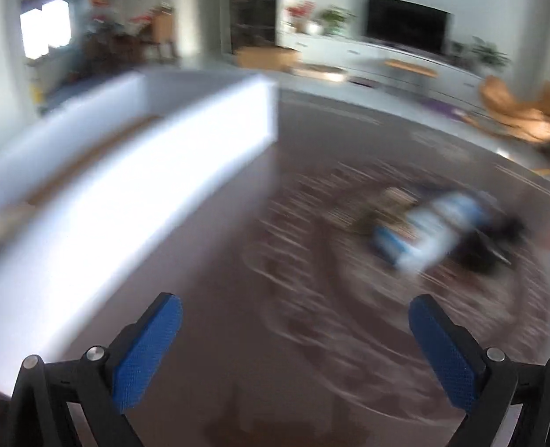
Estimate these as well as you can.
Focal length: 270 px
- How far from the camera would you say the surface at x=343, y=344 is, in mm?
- 168 mm
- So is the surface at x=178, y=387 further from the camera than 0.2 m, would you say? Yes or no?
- no
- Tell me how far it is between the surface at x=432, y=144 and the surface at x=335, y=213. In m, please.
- 0.257 m
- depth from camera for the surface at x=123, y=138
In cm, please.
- 40.7 cm
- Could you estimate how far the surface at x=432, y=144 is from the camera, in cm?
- 37.6 cm
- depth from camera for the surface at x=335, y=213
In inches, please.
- 10.3 in
